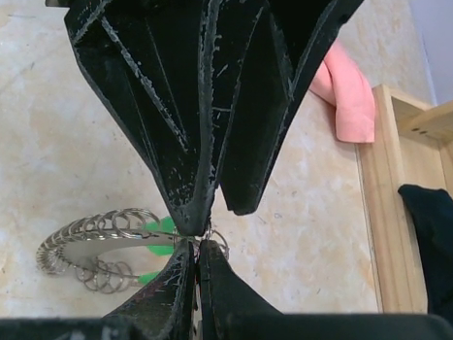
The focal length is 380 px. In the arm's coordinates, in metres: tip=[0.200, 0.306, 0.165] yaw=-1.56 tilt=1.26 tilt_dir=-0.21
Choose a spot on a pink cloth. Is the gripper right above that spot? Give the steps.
Pink cloth: at (339, 82)
Spot straight below the gripper: (81, 279)
Gap right in the picture ≈ 0.265 m
Gap up in the picture ≈ 0.244 m
Picture right, in the arm's axes = (cos(yaw), sin(yaw)) = (cos(-1.56), sin(-1.56)) = (0.011, -1.000)
Picture up, in the arm's axes = (-sin(yaw), cos(yaw)) = (1.000, 0.011)
Move = gap right × picture right + gap up × picture up = 0.265 × (0.011, -1.000) + 0.244 × (1.000, 0.011) = (0.247, -0.262) m
New position = tip + move = (0.200, 0.306) + (0.247, -0.262) = (0.447, 0.044) m
Length of the move = √(0.247² + (-0.262)²) = 0.360 m
Lined up (within 0.02 m)? 0.360 ≥ 0.02, so no
